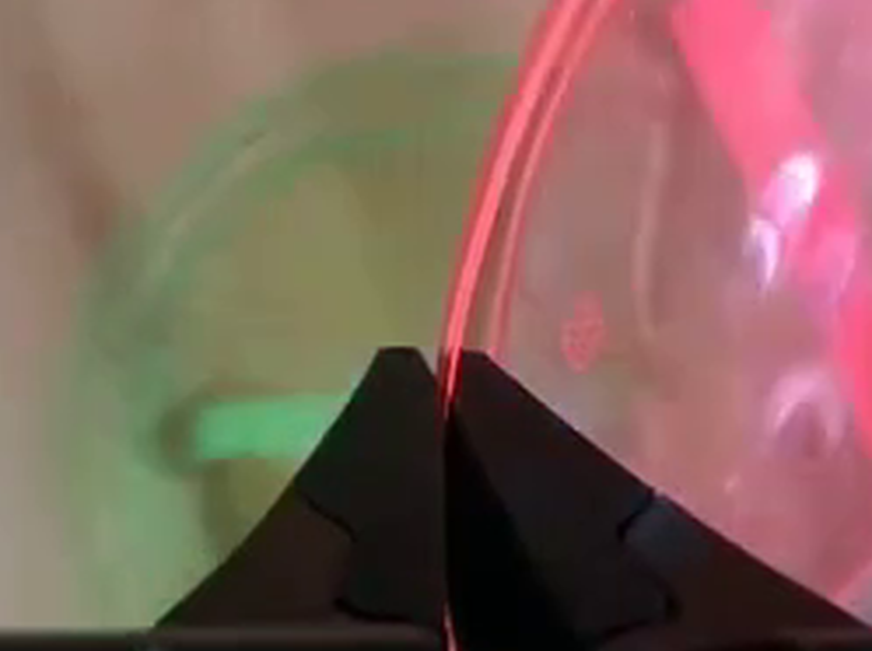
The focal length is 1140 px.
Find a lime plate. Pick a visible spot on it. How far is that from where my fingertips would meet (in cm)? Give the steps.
Where the fingertips would meet: at (458, 392), depth ≈ 10.9 cm
Lime plate: at (229, 376), depth ≈ 23.6 cm
Ahead = object depth − fingertip depth = 23.6 − 10.9 = 12.7 cm
Right of the fingertips ≈ -3.5 cm
Down from the fingertips ≈ 1.8 cm
Distance = √(ahead² + right² + down²) = √(12.7² + (-3.5)² + 1.8²) = 13.3 cm
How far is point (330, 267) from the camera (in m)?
0.240
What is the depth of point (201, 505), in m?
0.238
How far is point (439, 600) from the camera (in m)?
0.063
